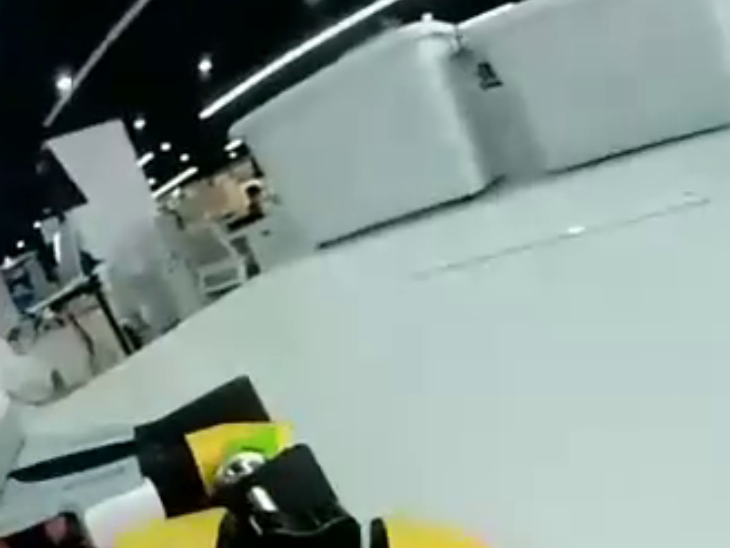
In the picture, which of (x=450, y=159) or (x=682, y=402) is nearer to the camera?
(x=682, y=402)

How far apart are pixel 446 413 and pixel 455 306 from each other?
0.434 ft

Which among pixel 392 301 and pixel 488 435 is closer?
pixel 488 435

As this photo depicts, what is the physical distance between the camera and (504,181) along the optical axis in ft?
2.48

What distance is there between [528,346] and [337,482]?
0.381 feet

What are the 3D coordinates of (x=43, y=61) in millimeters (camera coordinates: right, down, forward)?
(-2532, -1780, 2848)

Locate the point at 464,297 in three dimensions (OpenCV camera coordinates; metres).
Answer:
(0.072, 0.016, 0.333)

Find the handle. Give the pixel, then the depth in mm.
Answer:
(290, 535), 100 mm

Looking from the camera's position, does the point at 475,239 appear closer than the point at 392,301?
No

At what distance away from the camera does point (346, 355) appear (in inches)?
12.46

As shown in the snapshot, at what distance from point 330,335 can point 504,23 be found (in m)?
0.49

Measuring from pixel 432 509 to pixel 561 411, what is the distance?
0.209 feet

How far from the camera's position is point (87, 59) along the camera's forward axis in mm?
3150

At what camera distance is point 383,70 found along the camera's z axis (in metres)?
0.65

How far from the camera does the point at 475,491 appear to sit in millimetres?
147

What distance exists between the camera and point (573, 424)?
6.17 inches

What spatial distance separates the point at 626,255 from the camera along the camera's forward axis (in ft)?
0.91

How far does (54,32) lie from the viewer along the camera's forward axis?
2.63 m
